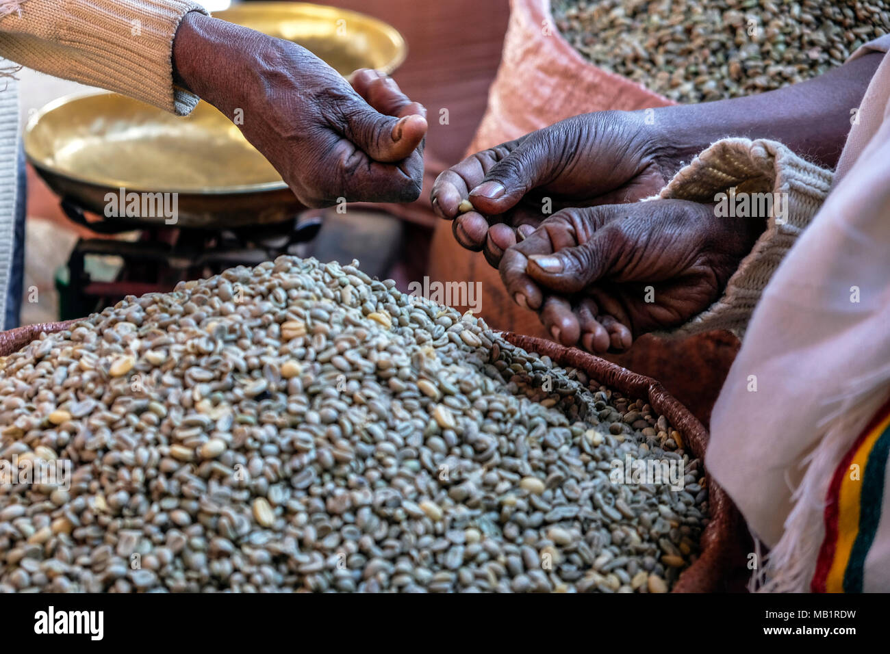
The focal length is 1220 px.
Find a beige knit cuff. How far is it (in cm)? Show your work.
Pixel: (739, 189)
Opposite edges: (728, 329), (767, 141)
Span in the image = √((767 − 728)² + (329 − 141)²) = 192 px
True span ≈ 11.0 cm
Distance = focal length × true span ÷ span in the image = 1220 × 11.0 ÷ 192 = 69.9 cm
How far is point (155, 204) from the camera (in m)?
0.898
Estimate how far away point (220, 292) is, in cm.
66.0
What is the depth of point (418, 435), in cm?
61.2
